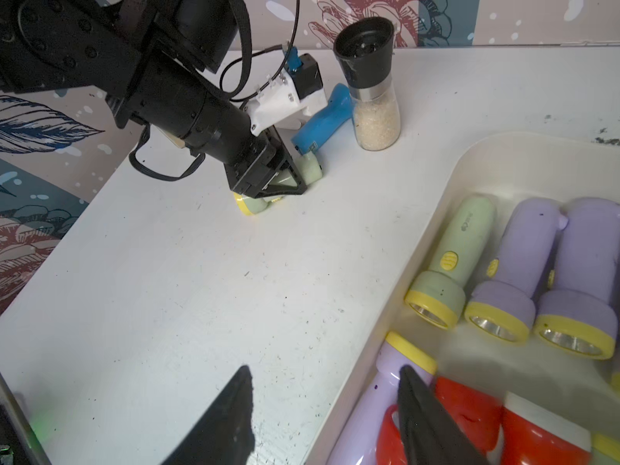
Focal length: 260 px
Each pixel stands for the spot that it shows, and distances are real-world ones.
The direct distance between the spot at pixel (64,214) and the spot at pixel (581,117) works out to 88.7 centimetres.
Relative to the camera, the spot at pixel (558,29) sits at a depth of 33.9 centimetres.
Out of the spot at pixel (480,31) and the spot at pixel (349,321), closest to the camera is the spot at pixel (349,321).
Seen from the camera, the spot at pixel (453,228) lies at a depth of 24.0 centimetres.
